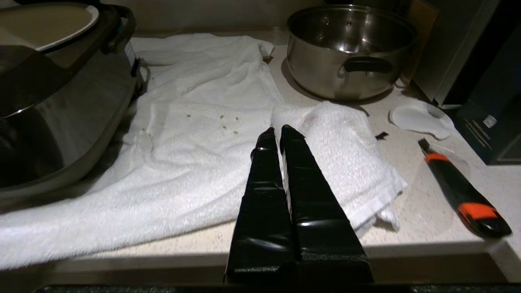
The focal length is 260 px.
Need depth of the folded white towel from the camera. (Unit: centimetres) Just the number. 34.3
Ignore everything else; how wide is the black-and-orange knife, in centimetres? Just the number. 3.8
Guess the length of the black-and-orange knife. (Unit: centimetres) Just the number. 17.3
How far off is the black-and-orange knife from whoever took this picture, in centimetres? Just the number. 35.3
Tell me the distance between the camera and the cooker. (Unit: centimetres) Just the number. 28.7
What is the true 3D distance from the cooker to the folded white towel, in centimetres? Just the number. 34.1
